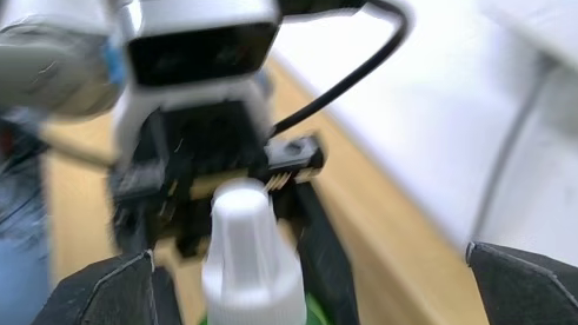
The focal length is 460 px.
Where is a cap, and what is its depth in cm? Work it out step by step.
Pixel: (246, 256)
Endpoints: (201, 277), (299, 261)
Size in pixels = sqrt((299 - 201)^2 + (277 - 261)^2) = 99 px
Physical size: about 2.4 cm
Distance = focal length * physical size / size in pixels = 460 * 2.4 / 99 = 11.2 cm
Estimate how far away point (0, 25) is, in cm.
20.4
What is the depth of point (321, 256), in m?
0.152
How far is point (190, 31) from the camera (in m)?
0.118
